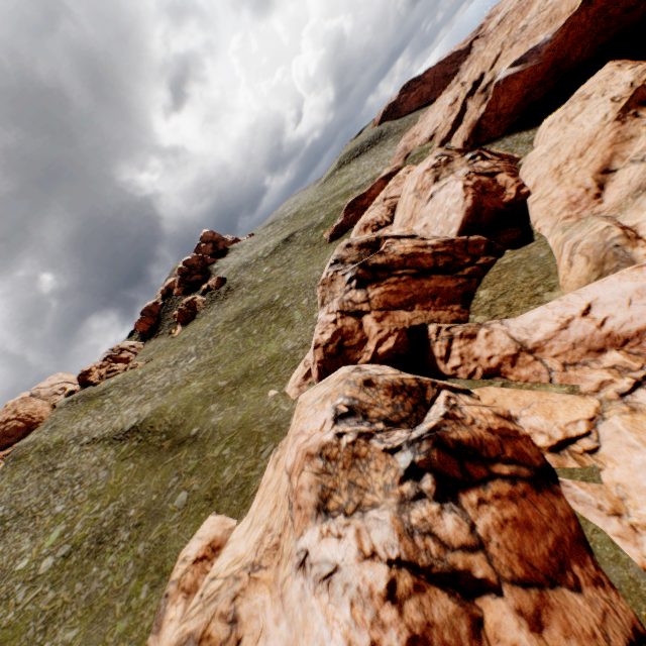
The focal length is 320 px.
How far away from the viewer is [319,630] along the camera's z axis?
890 centimetres

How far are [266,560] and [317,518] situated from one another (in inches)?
184

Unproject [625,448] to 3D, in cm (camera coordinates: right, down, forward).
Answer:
(1106, 460, 1182)

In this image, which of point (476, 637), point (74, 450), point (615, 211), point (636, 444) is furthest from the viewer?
point (74, 450)

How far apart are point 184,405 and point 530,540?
31.7 metres

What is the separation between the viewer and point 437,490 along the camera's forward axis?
10555 mm

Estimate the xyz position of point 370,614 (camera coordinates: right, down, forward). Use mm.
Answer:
(1255, 7621, 8453)

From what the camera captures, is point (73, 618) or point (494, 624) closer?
point (494, 624)

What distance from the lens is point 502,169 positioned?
2866 cm

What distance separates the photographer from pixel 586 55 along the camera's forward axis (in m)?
38.0

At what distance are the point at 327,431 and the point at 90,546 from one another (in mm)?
25781

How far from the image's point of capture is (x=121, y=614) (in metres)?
19.9

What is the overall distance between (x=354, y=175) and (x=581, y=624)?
73147 millimetres

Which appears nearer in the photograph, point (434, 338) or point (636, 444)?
point (636, 444)

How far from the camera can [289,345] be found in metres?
33.4

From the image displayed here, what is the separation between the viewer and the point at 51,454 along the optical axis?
40.1m

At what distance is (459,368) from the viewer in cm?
1902

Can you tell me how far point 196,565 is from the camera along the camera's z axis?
17.5 m

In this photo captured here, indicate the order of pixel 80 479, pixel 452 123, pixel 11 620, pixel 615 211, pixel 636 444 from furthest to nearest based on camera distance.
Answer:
pixel 452 123, pixel 80 479, pixel 11 620, pixel 615 211, pixel 636 444

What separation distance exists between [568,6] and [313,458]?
57.4m

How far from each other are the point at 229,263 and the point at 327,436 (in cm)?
6132

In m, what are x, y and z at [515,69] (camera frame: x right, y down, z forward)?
(22.45, -29.64, 37.72)

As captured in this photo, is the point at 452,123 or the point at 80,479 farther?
the point at 452,123
